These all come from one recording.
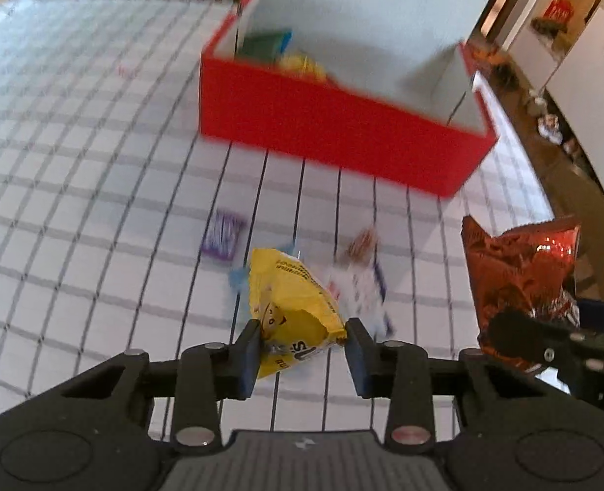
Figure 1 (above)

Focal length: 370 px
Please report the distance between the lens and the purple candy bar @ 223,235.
29.8 cm
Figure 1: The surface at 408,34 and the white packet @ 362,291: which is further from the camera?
the surface at 408,34
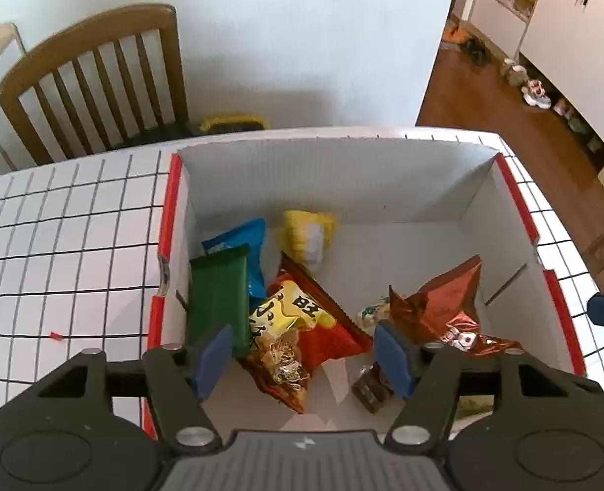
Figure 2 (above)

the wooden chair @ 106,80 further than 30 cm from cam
yes
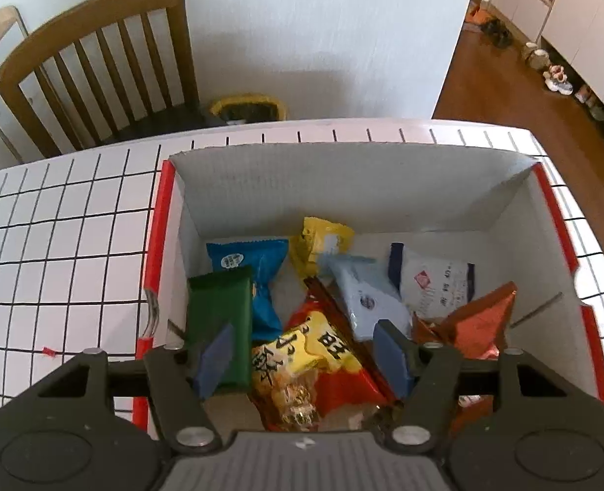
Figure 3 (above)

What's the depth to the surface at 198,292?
24.6 cm
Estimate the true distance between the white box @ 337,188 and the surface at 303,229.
4.0 cm
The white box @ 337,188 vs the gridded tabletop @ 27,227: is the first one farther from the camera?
no
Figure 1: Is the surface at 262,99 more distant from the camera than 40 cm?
no
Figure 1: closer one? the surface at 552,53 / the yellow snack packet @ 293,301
the yellow snack packet @ 293,301
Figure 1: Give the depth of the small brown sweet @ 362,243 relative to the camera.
31.6 cm
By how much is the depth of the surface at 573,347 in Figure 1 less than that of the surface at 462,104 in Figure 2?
164.5 cm
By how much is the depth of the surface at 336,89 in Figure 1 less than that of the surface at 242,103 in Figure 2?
82.2 cm
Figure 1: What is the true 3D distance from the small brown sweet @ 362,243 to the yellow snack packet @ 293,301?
19.1 cm
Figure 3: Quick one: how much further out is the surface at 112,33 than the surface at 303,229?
36.5 cm
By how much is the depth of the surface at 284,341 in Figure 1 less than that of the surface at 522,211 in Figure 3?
12.4 cm
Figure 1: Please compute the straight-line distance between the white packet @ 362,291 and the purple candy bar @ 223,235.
12.2 cm
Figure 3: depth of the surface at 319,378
21.6 cm
